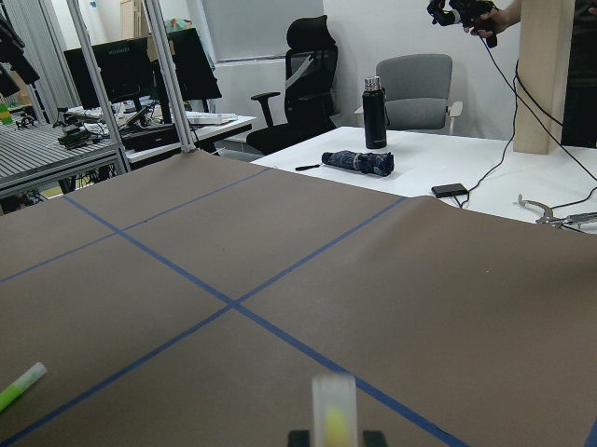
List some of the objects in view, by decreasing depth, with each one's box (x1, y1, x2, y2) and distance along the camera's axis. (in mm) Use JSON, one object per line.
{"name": "gray office chair", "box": [376, 54, 463, 135], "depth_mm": 2569}
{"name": "small black box", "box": [62, 125, 80, 135], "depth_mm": 2020}
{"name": "black thermos bottle", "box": [363, 76, 387, 149], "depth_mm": 1361}
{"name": "folded dark blue umbrella", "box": [322, 151, 394, 177], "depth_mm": 1195}
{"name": "small black box", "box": [431, 183, 468, 198], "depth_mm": 1033}
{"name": "metal clamp", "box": [518, 195, 597, 228], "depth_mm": 851}
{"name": "green marker", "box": [0, 362, 48, 413], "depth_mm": 467}

